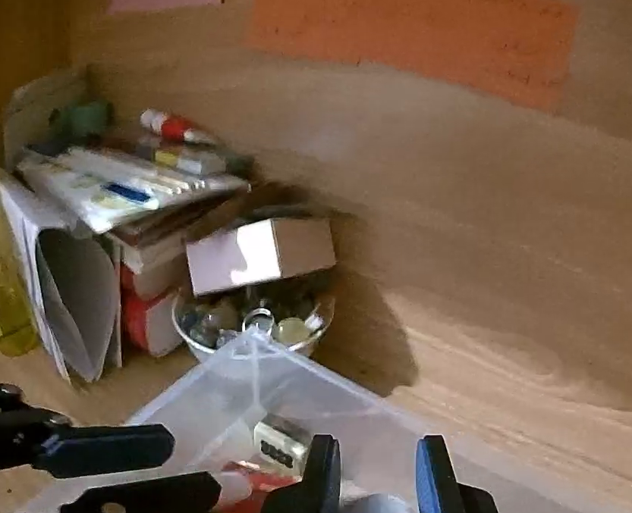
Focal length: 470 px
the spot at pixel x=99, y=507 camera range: 11.3 centimetres
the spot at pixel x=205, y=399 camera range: 22.8 centimetres
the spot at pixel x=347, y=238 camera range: 32.0 centimetres
